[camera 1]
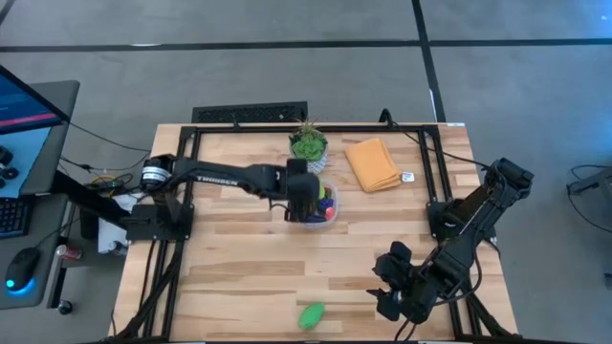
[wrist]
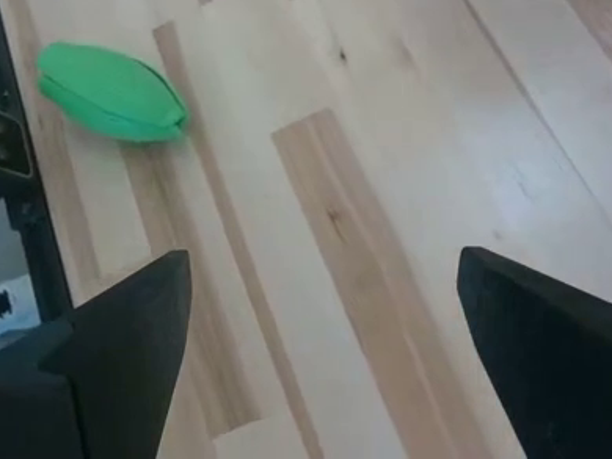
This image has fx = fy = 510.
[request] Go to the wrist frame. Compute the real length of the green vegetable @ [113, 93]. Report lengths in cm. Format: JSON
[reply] {"answer_cm": 8.8}
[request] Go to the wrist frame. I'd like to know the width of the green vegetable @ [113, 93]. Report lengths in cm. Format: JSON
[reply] {"answer_cm": 4.7}
